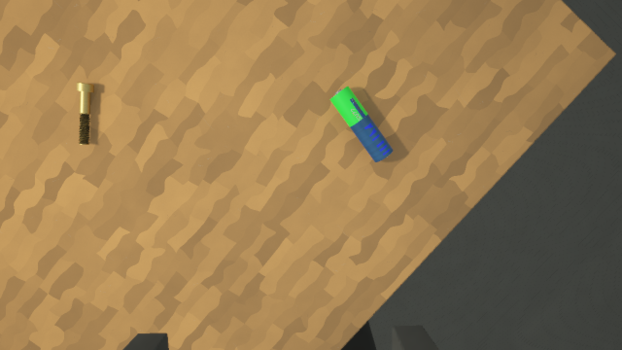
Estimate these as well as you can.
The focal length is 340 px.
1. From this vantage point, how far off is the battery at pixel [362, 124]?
27.0 centimeters
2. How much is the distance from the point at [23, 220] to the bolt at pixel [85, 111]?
12.0 centimeters
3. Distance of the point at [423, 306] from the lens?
124.6 centimeters
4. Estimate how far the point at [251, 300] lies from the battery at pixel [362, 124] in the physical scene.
19.0 centimeters
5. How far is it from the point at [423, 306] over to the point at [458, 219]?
108.2 centimeters
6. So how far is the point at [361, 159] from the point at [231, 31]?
15.1 centimeters
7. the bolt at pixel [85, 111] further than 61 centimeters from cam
nope
